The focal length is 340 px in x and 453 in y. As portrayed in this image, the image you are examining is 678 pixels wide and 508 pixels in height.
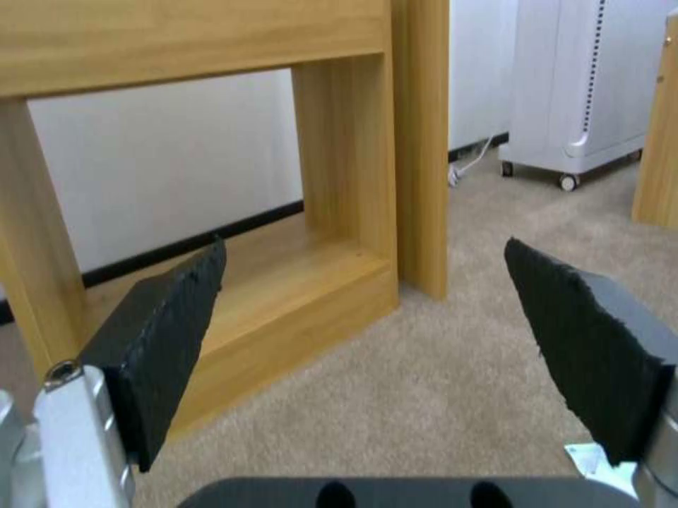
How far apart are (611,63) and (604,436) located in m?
1.387

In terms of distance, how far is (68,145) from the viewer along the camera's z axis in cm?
87.6

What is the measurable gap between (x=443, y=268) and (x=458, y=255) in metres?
0.204

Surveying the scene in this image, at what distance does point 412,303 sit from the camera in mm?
761

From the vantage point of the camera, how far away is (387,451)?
47.5cm

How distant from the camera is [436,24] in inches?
23.20

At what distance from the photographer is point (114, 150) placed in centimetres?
93.0

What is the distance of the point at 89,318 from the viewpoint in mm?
656

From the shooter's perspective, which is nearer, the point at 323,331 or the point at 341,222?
the point at 323,331

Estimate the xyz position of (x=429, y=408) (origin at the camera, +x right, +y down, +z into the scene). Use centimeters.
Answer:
(13.8, 18.2, 52.6)

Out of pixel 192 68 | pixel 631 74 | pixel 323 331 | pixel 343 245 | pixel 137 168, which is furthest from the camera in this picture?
pixel 631 74

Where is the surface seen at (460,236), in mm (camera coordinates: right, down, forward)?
(356, -34, 1016)

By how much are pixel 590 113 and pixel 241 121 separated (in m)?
1.129

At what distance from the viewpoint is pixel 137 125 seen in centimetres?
94.5

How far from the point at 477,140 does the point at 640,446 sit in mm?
1871

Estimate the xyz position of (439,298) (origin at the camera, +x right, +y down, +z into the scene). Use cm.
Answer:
(21.9, 7.8, 75.2)

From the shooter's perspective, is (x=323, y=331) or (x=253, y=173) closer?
(x=323, y=331)

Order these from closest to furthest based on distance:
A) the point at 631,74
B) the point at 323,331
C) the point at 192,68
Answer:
the point at 192,68 → the point at 323,331 → the point at 631,74

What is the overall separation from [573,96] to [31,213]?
1408 mm

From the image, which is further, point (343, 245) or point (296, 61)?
point (343, 245)

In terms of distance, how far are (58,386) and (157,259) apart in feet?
3.640

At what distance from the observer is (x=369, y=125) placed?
0.674m

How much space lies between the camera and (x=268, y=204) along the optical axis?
3.952 ft
